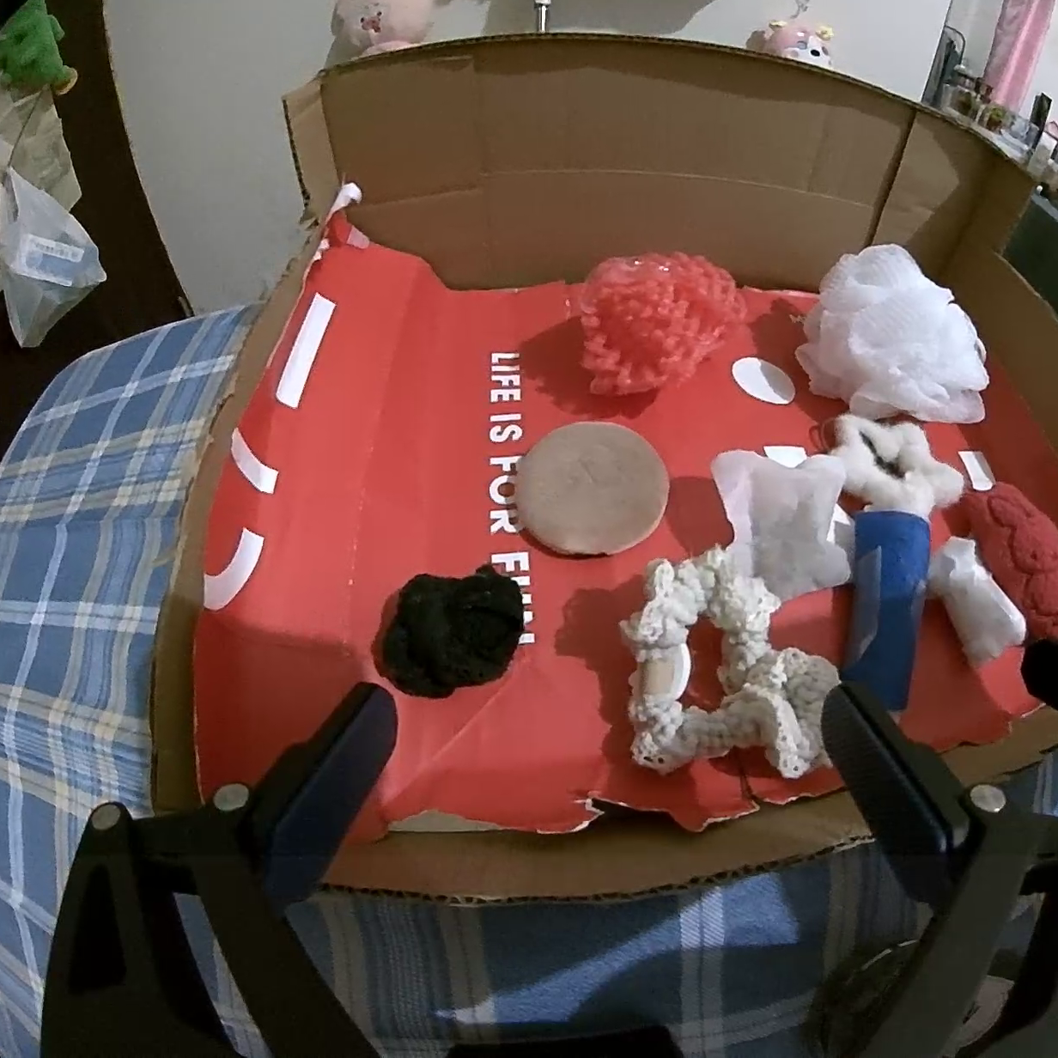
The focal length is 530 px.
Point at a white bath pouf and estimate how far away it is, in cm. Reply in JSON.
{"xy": [895, 333], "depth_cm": 18.9}
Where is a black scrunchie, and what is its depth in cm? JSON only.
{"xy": [452, 631], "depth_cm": 13.4}
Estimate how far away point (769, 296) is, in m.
0.271
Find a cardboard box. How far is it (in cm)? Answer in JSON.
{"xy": [607, 174], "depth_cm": 20.6}
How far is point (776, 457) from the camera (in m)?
0.207
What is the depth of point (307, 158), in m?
0.148
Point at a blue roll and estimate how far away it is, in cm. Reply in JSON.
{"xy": [886, 612], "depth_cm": 15.8}
